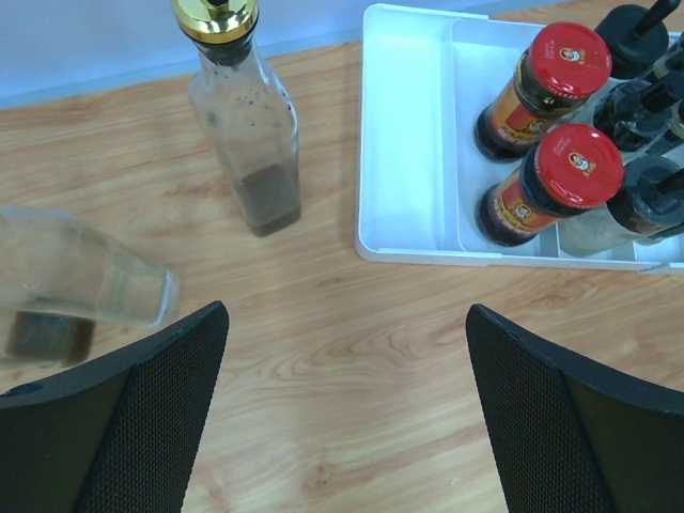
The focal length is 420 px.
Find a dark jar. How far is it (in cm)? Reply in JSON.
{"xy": [571, 173], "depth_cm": 30.4}
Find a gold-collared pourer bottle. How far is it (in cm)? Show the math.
Location: (243, 107)
Endpoints: (200, 124), (287, 94)
Size in the image = sqrt((287 - 200)**2 + (124 - 94)**2) = 92 px
True size ~ 5.2 cm
Depth = focal length * true size / size in the image = 420 * 5.2 / 92 = 23.7 cm
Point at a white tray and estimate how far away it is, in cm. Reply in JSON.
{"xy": [435, 64], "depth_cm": 47.3}
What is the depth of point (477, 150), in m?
0.45
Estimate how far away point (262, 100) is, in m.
0.22
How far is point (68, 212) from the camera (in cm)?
40.4
